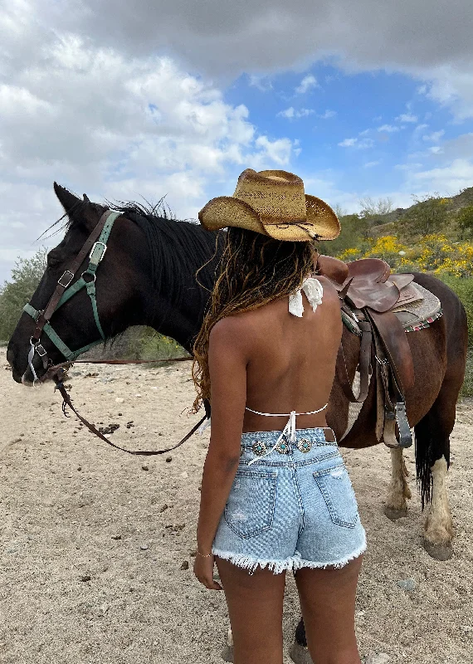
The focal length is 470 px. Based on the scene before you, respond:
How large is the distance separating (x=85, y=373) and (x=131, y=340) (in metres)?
1.50

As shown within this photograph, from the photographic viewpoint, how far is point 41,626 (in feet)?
9.20

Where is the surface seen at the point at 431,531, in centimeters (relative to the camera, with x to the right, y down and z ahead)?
(141, 145, 342)

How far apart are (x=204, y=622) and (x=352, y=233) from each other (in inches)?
865

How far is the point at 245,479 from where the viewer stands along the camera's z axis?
53.7 inches

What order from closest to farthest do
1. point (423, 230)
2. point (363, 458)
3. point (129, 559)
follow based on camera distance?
point (129, 559), point (363, 458), point (423, 230)

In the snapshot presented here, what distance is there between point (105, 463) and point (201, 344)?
13.8 ft

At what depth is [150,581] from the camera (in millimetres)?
3197

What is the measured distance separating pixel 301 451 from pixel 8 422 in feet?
21.4

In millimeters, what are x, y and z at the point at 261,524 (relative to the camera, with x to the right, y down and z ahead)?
(71, 538, 1318)

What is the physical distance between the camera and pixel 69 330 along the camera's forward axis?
284 centimetres

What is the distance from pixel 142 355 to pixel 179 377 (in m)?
1.90

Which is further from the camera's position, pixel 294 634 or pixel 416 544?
pixel 416 544

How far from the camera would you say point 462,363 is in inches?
139

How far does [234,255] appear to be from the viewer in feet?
4.72

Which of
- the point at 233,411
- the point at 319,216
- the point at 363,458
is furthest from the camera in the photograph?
the point at 363,458

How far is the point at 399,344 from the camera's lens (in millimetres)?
2789

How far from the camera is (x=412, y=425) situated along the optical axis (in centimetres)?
316

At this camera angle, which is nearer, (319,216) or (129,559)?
(319,216)

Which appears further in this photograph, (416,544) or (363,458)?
(363,458)

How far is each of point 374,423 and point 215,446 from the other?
1.85m

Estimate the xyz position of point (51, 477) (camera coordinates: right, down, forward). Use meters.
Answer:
(-1.95, 1.53, 4.95)

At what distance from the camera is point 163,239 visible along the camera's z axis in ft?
8.88
